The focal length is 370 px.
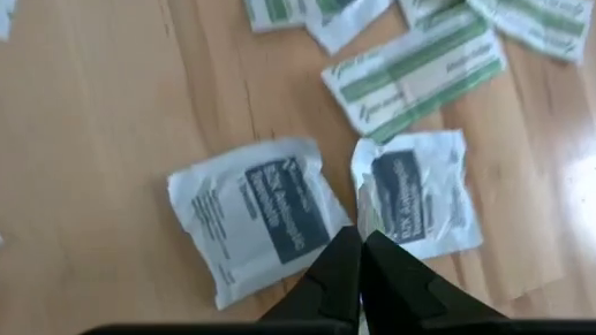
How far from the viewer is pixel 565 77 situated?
0.585ft

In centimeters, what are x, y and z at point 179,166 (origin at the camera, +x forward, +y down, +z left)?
(13.0, 0.0, 4.0)

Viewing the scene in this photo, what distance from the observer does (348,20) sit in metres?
0.149

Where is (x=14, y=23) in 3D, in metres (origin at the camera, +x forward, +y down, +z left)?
(0.123, -0.044, 0.087)

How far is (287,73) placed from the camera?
14.3 cm

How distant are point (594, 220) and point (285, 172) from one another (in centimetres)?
15.8

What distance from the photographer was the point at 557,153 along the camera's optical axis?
172 millimetres

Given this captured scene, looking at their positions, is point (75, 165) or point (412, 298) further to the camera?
point (75, 165)

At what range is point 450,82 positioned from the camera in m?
0.159

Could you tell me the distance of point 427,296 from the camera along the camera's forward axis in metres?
0.063

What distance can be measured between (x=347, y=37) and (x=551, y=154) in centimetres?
11.4

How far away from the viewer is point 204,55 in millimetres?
136

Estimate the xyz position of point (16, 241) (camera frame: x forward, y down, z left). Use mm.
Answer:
(116, 22, 83)

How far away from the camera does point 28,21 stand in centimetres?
12.4

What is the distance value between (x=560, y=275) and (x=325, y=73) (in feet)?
0.474

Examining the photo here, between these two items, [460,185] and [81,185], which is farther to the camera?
[460,185]

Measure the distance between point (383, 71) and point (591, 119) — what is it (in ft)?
0.395

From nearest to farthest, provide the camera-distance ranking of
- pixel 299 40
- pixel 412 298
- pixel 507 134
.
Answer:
1. pixel 412 298
2. pixel 299 40
3. pixel 507 134

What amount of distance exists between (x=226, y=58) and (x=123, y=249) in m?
0.074

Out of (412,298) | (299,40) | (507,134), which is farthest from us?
(507,134)

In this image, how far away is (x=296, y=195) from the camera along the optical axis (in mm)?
137

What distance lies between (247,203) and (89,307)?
58 millimetres

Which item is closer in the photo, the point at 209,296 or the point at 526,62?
the point at 209,296
